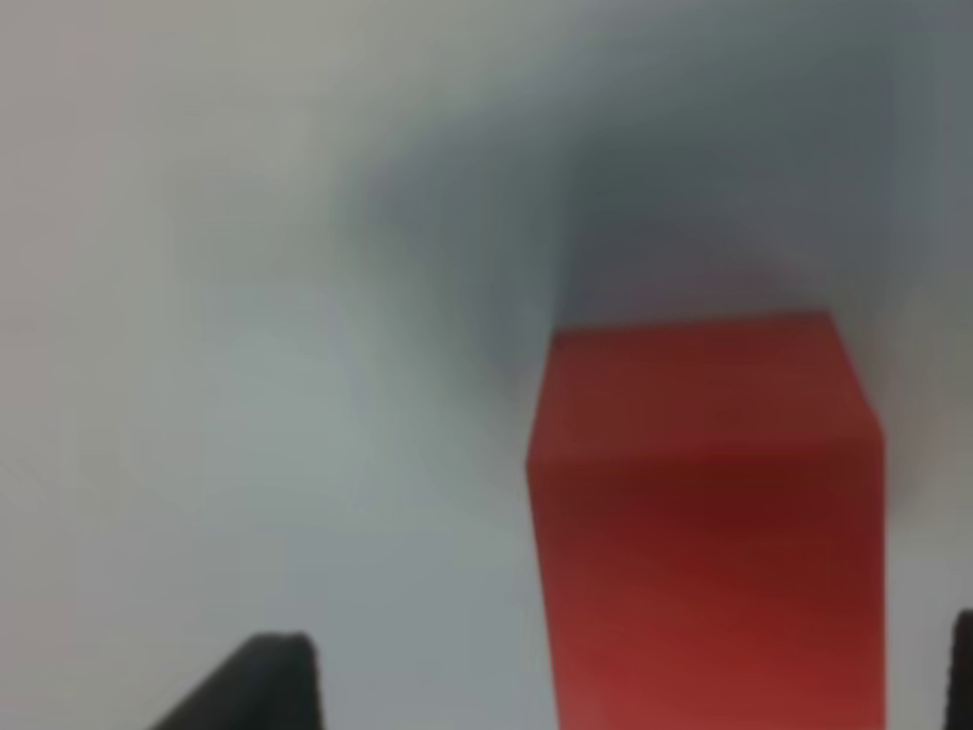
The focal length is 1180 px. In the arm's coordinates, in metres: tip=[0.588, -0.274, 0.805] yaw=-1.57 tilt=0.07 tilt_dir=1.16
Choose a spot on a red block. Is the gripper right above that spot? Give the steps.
Red block: at (709, 534)
Going straight down, the gripper lands at: (623, 604)
Gap right in the picture ≈ 0.009 m
Gap up in the picture ≈ 0.010 m
Picture right, in the arm's axes = (cos(yaw), sin(yaw)) = (cos(-1.57), sin(-1.57)) = (0.001, -1.000)
Picture up, in the arm's axes = (-sin(yaw), cos(yaw)) = (1.000, 0.001)
Move = gap right × picture right + gap up × picture up = 0.009 × (0.001, -1.000) + 0.010 × (1.000, 0.001) = (0.010, -0.009) m
New position = tip + move = (0.588, -0.274) + (0.010, -0.009) = (0.598, -0.283) m
Length of the move = √(0.010² + (-0.009)²) = 0.013 m
Lined up (within 0.02 m)? 0.013 < 0.02, so yes
